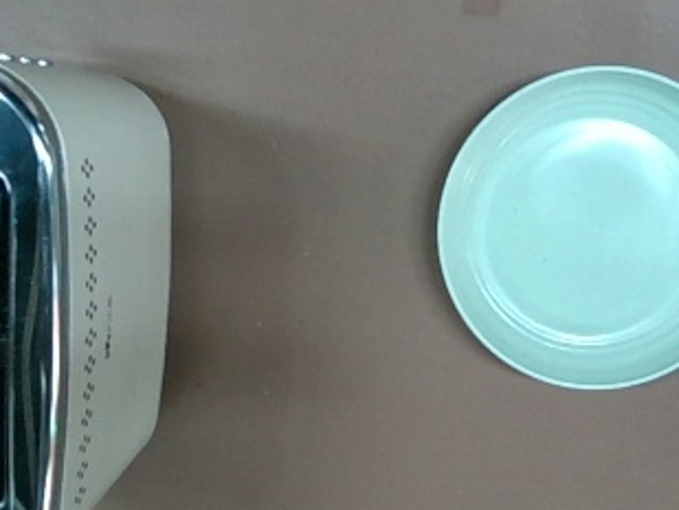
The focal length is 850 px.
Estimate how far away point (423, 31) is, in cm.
52.4
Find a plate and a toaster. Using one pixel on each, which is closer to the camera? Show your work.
Plate: at (603, 220), depth ≈ 53.4 cm
Toaster: at (3, 179), depth ≈ 35.2 cm
Comparison: 35.2 < 53.4
Answer: toaster
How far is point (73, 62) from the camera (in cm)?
52.2
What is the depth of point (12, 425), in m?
0.371
